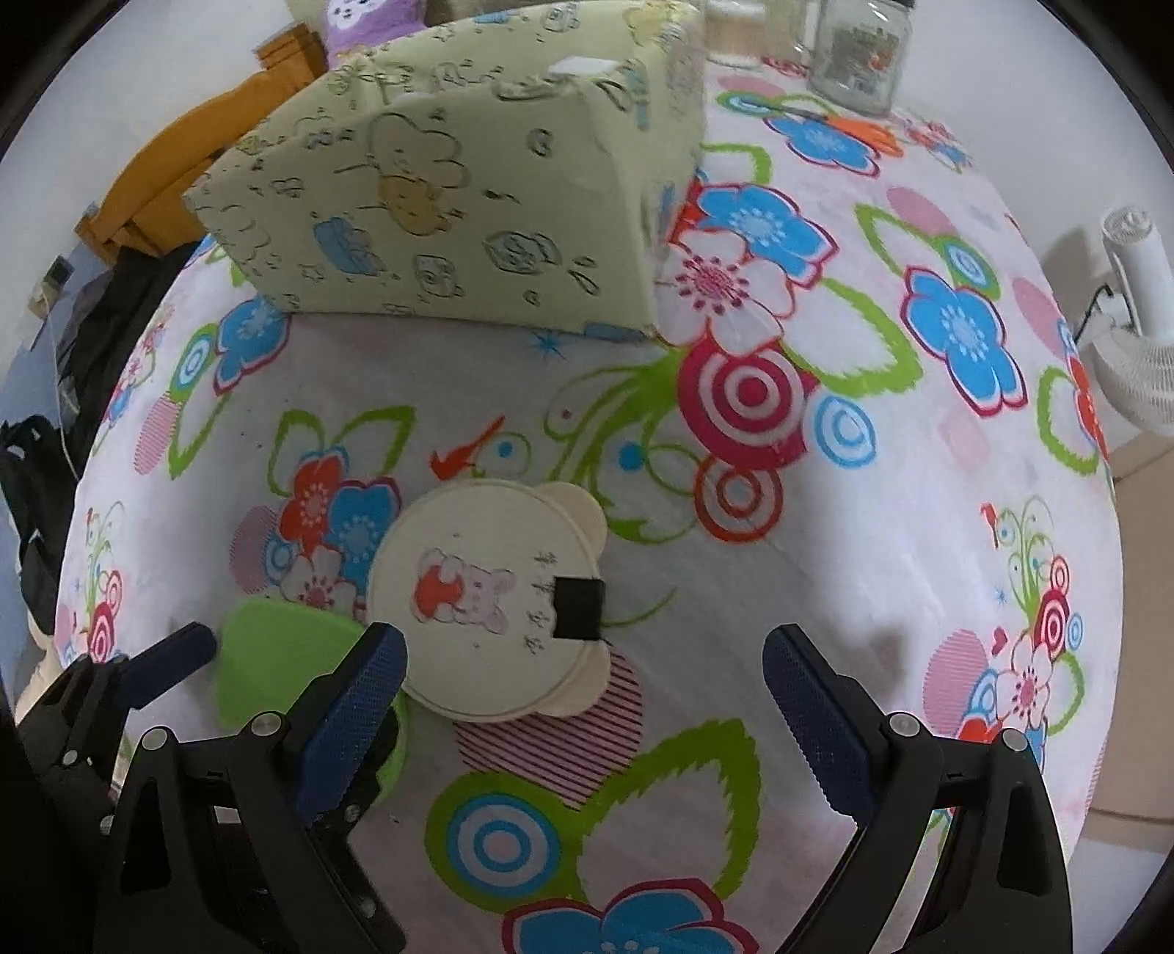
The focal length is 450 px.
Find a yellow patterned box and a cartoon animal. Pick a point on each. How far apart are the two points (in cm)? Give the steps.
Yellow patterned box: pixel (495, 166), depth ≈ 8.8 cm
Cartoon animal: pixel (454, 591), depth ≈ 12.9 cm
Gap in the image plane ≈ 11.0 cm
Depth gap = 12.9 - 8.8 = 4.1 cm
Distance = √(gap in the image plane² + depth gap²) = √(11.0² + 4.1²) = 11.7 cm
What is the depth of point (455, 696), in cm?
12.0
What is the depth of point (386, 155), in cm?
8.6
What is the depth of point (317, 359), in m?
0.178
